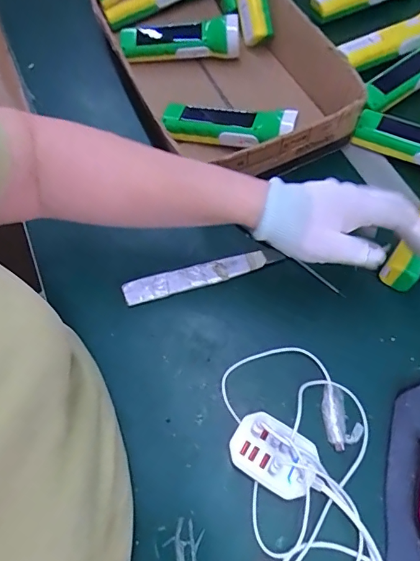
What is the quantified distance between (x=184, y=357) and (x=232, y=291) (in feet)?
0.284

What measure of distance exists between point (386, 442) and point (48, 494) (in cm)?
29.0

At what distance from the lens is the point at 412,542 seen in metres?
0.361

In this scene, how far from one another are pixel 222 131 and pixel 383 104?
22.8 cm

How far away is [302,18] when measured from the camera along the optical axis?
22.18 inches

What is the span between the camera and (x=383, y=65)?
638 mm

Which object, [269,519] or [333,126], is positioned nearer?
[269,519]

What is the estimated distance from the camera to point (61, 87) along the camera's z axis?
655mm

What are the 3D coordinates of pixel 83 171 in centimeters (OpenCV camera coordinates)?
(-10.9, -9.4, 38.2)

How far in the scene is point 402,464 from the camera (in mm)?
387

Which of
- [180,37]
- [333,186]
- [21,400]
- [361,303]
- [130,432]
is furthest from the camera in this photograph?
[180,37]

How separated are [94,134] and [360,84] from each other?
0.304m

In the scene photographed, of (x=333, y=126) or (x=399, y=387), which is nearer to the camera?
(x=399, y=387)

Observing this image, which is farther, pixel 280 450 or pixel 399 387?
pixel 399 387

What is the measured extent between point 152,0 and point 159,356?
54.8 cm

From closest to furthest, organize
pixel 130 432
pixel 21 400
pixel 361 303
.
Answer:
pixel 21 400, pixel 130 432, pixel 361 303

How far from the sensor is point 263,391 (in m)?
0.427

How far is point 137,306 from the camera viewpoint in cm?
47.8

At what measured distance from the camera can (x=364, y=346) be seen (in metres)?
0.444

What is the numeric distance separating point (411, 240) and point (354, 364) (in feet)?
0.445

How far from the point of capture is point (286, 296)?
47.1cm

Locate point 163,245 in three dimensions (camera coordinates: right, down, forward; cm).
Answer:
(-5.4, -4.0, 50.7)

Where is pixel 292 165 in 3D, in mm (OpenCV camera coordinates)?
(98, -136, 524)
